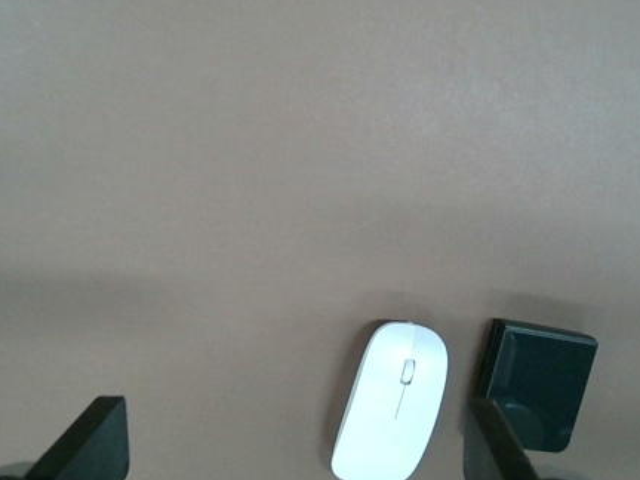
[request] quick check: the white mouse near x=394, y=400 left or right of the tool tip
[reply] right
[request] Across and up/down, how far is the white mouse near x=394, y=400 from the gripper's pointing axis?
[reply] 48mm to the right and 66mm down
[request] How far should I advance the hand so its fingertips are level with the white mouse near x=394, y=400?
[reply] 179mm
